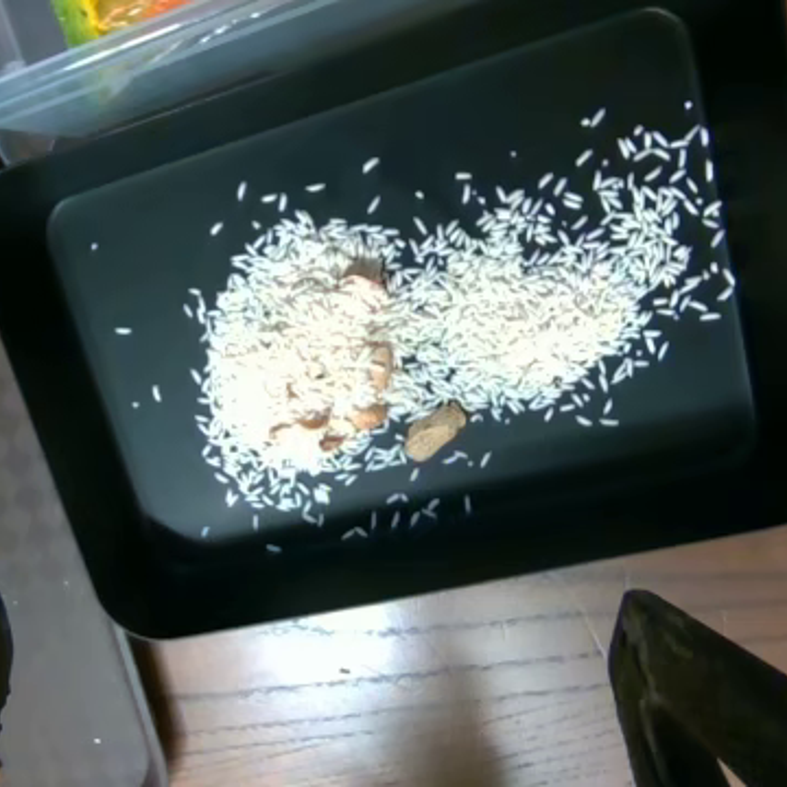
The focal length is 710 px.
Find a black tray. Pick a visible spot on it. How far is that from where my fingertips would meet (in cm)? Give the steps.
Where the fingertips would meet: at (300, 650), depth: about 9.5 cm
Black tray: at (724, 460), depth: about 26.9 cm
Forward = object depth - fingertip depth = 26.9 - 9.5 = 17.4 cm
Right of the fingertips: about 16.1 cm
Down from the fingertips: about -0.8 cm
Distance = sqrt(forward^2 + right^2 + down^2) = sqrt(17.4^2 + 16.1^2 + (-0.8)^2) = 23.7 cm
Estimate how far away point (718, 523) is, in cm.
24.6
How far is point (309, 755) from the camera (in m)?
0.329
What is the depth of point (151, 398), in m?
0.297
